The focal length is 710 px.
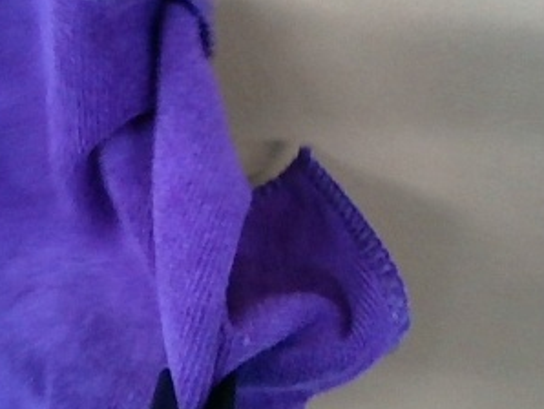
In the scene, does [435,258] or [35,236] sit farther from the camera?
[435,258]

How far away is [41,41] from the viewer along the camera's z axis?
0.629ft

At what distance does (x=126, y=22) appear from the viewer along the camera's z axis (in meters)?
0.178

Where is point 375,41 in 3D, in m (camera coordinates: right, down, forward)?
(0.031, -0.049, 0.211)

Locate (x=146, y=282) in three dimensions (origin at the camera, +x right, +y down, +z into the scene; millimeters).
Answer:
(-35, 22, 199)

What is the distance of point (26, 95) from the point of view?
0.646ft

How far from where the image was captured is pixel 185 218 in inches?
5.92

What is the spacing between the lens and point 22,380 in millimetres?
205

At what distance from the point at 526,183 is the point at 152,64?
124 mm

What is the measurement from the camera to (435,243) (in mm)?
235

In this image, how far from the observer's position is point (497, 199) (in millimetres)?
230

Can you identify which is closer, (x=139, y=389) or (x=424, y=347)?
(x=139, y=389)

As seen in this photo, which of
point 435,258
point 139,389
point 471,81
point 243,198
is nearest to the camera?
point 243,198

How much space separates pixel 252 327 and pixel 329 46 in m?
0.098

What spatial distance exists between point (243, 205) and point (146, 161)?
40mm

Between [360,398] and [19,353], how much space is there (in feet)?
0.393

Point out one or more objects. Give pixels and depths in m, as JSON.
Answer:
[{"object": "cloth", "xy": [61, 227], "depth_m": 0.205}]

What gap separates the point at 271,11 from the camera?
208 mm
